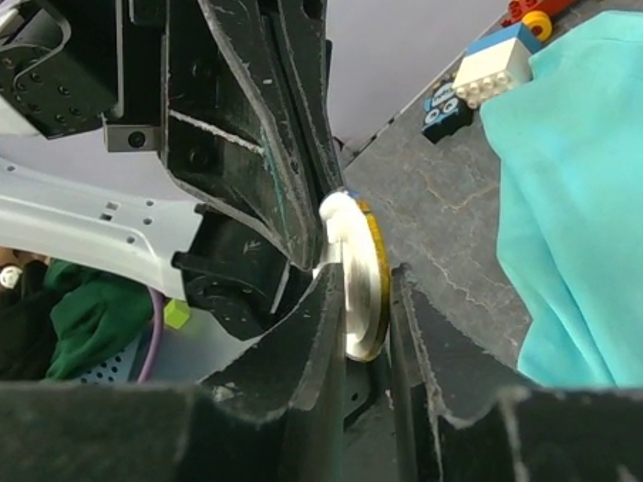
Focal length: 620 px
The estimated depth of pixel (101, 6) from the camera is 290 mm.
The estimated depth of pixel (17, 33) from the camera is 315 mm.
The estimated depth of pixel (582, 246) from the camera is 353 mm.
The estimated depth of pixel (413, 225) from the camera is 540 mm.
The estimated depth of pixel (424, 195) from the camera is 552 mm.
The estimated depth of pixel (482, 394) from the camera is 74 mm.
